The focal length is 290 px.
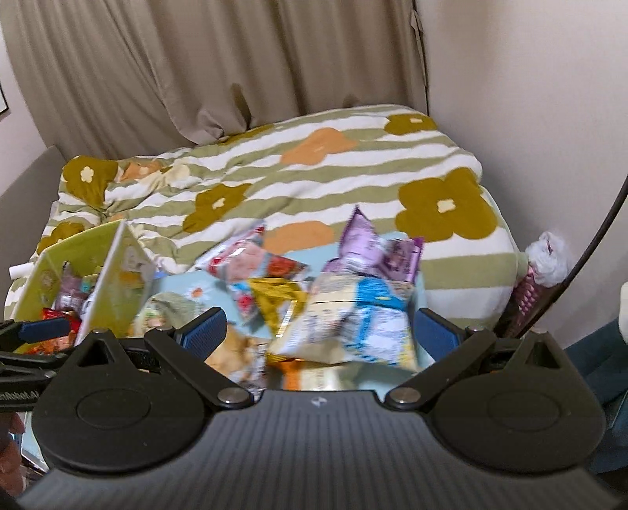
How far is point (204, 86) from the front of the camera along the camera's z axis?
1.184 meters

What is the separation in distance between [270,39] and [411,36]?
0.663 meters

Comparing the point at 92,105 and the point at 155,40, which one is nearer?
the point at 155,40

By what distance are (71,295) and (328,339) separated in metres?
0.458

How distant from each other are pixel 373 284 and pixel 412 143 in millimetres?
834

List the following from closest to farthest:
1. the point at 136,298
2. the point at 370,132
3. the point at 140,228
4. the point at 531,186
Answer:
the point at 136,298, the point at 531,186, the point at 140,228, the point at 370,132

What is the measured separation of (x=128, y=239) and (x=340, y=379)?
1.271ft

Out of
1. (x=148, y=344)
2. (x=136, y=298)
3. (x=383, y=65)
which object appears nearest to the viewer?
(x=148, y=344)

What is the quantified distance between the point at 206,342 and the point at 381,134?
1.070m

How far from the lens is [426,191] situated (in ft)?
2.511

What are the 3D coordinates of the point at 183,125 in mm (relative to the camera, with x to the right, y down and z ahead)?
(-648, -571, 1224)

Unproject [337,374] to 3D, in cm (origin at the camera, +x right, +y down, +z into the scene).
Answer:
(1.9, 12.7, 26.3)

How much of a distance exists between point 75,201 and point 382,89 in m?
1.632

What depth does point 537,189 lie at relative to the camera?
681 mm

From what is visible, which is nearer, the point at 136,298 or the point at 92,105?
the point at 136,298

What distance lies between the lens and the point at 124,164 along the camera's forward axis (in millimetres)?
1156

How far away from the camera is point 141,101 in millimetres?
1194

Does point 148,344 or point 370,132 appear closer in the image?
point 148,344

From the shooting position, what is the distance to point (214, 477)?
0.110 feet

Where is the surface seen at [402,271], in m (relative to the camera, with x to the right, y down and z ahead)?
(0.103, 0.034, 0.346)

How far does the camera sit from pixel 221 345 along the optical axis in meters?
0.272

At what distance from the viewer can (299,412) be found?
5.2 centimetres

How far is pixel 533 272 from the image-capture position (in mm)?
649
